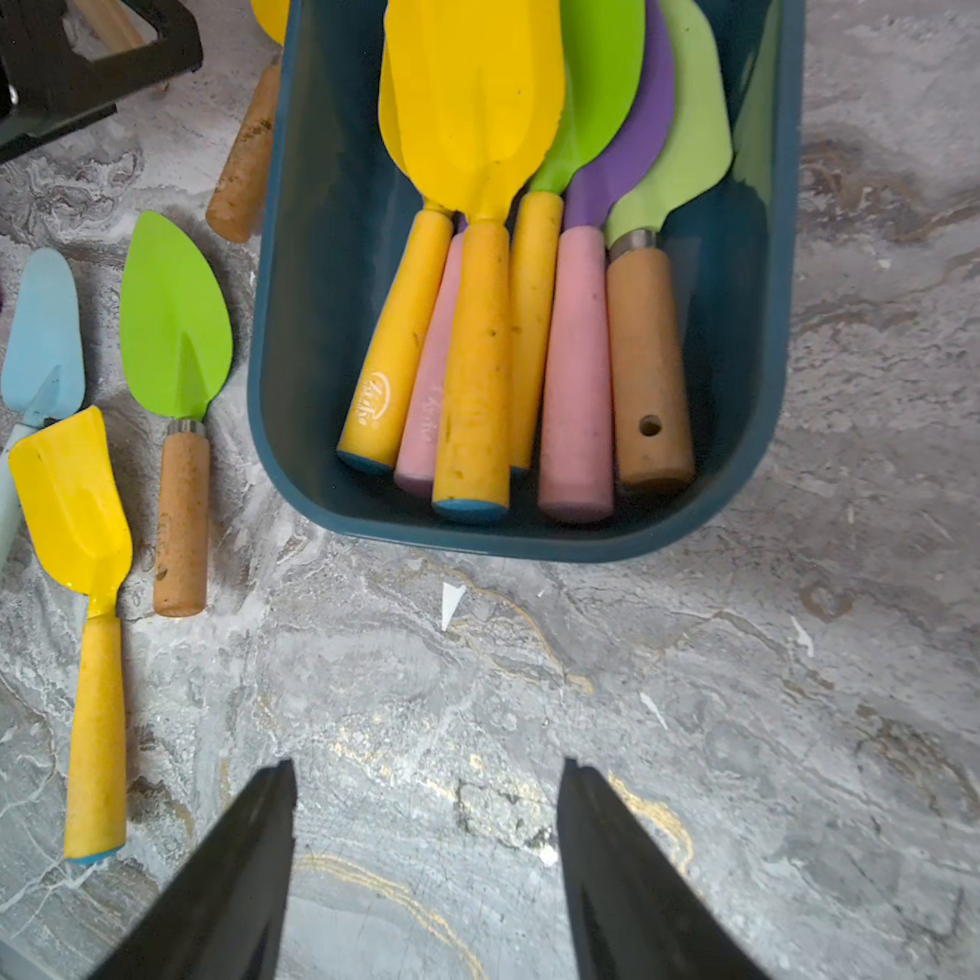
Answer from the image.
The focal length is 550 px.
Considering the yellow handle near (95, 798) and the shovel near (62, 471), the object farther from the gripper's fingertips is the shovel.
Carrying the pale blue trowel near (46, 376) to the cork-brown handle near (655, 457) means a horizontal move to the right in the frame.
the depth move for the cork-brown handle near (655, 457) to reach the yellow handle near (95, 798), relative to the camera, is farther
